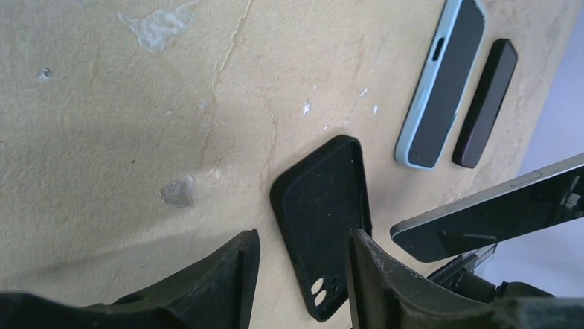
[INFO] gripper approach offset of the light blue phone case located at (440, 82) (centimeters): 16
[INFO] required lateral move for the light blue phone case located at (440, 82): right
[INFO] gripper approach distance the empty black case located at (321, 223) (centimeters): 5
